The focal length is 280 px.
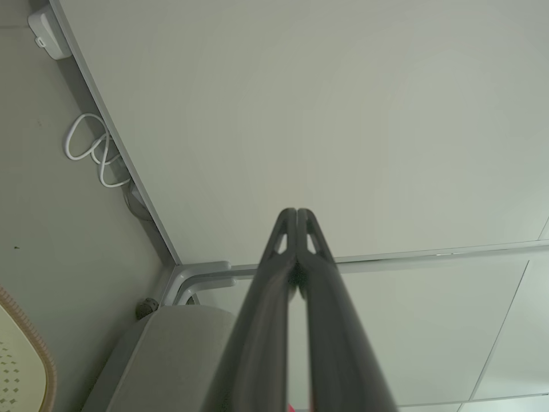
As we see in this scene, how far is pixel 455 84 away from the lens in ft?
1.885

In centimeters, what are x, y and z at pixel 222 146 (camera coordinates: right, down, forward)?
(-12.9, -15.1, 71.7)

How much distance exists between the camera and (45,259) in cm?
59.6

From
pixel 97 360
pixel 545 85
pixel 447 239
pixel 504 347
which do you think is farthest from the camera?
pixel 504 347

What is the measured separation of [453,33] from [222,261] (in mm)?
884

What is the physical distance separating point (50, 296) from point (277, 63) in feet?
2.201

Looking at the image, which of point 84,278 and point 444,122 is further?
point 84,278

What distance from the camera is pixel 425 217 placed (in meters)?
0.786

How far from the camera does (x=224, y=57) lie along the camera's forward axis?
59.7 centimetres

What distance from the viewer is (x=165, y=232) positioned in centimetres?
90.3

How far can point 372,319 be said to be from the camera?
1070mm

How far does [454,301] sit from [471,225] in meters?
0.357

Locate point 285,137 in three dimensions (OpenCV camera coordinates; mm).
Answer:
(29, -171, 687)

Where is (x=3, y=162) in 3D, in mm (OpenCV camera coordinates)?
(-487, -78, 528)

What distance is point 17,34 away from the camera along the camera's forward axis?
0.560m

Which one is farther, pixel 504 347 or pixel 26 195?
pixel 504 347

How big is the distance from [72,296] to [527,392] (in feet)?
6.933

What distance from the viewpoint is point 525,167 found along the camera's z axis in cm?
66.1

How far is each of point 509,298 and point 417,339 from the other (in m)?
0.394

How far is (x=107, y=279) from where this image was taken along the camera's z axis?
75.7 centimetres

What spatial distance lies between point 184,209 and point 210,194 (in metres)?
0.099

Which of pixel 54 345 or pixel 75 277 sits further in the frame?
pixel 75 277

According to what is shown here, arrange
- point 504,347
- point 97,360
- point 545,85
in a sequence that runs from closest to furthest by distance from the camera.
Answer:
point 545,85
point 97,360
point 504,347
